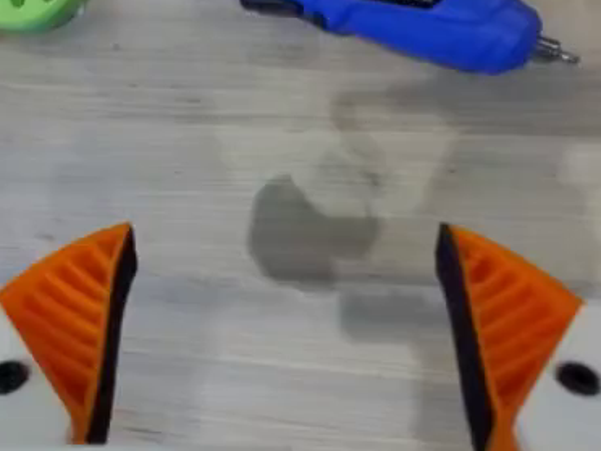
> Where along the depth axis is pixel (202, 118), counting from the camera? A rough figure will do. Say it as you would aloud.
thirty-five centimetres
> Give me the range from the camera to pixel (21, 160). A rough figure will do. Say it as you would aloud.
thirty-seven centimetres
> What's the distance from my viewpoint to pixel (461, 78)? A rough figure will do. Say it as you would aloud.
thirty-three centimetres
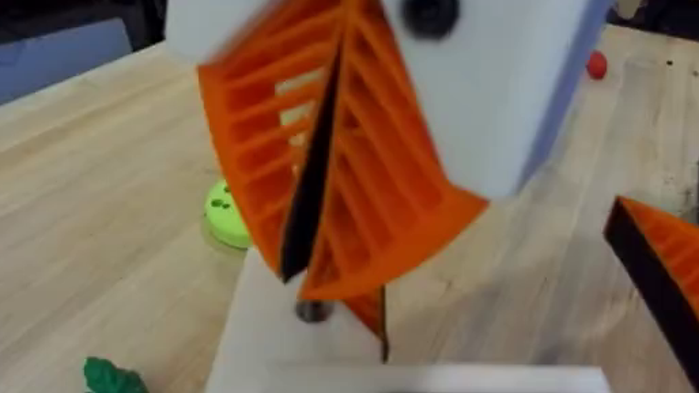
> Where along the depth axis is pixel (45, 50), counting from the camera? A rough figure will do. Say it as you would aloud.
one hundred forty-two centimetres
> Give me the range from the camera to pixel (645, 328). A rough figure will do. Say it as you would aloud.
thirty-four centimetres
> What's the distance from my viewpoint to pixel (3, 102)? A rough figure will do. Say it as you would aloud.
one hundred thirty-nine centimetres
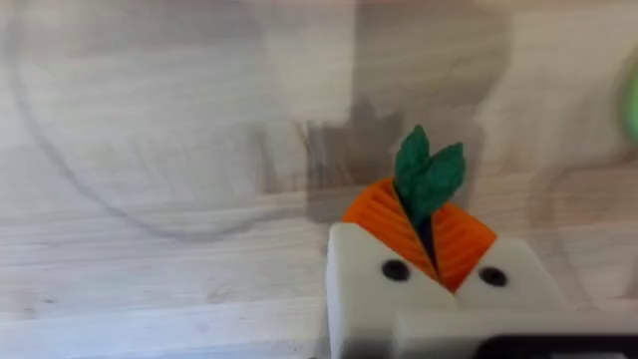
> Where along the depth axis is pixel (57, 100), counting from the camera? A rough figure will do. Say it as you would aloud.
twenty centimetres
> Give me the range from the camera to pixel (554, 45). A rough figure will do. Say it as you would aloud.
nineteen centimetres
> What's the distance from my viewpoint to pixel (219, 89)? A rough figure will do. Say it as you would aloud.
twenty centimetres
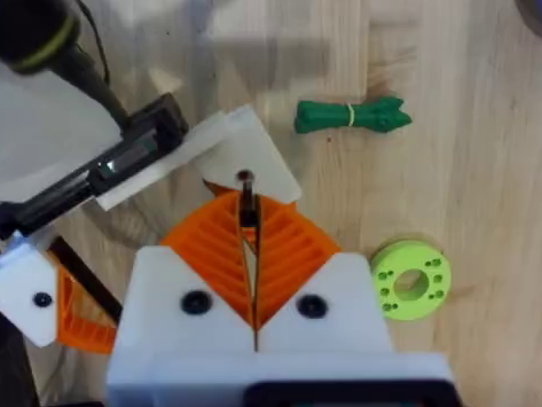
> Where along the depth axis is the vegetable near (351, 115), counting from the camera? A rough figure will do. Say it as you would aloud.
thirty-seven centimetres
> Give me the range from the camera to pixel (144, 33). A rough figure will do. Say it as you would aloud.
thirty-five centimetres
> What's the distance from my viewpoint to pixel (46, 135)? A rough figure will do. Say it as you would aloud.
fifteen centimetres
